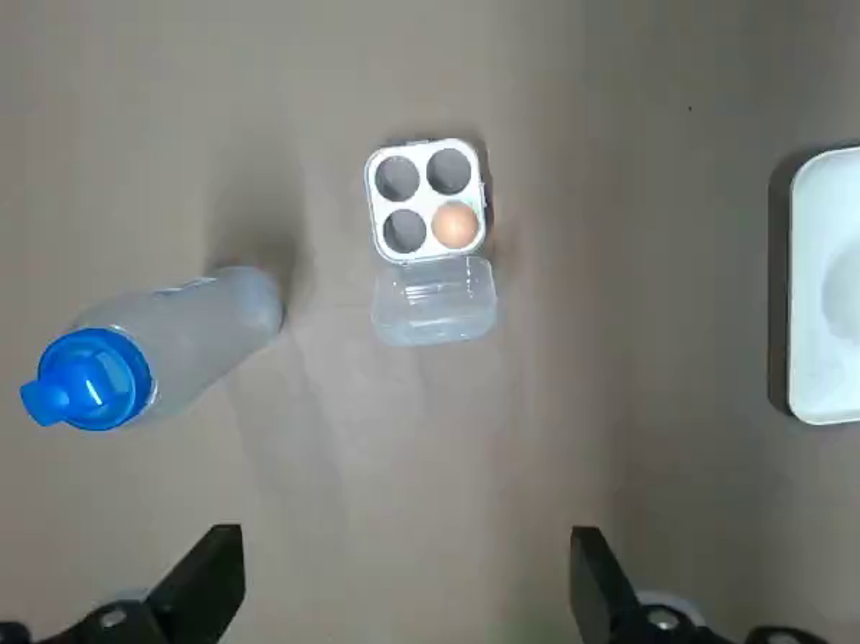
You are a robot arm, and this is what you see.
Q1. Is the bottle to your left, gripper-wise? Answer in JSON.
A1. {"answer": true}

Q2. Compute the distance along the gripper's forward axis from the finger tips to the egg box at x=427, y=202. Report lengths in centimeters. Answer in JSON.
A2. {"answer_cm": 36.9}

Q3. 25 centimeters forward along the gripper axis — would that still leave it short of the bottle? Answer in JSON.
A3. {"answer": false}

